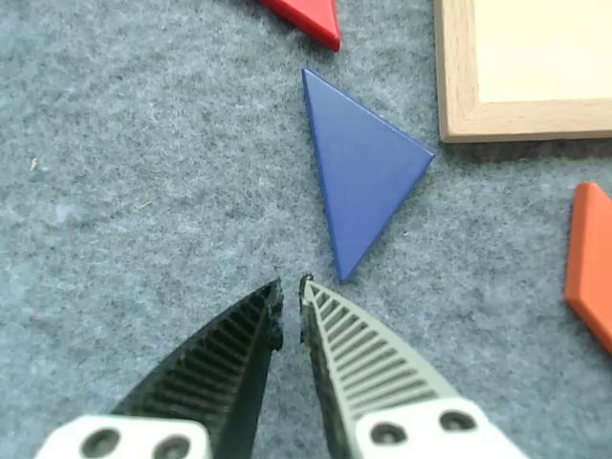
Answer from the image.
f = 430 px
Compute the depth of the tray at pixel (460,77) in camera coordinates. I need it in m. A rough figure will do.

0.13 m

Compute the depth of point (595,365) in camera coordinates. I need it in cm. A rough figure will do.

13 cm

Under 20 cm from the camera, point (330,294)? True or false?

true

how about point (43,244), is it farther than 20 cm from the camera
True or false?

false

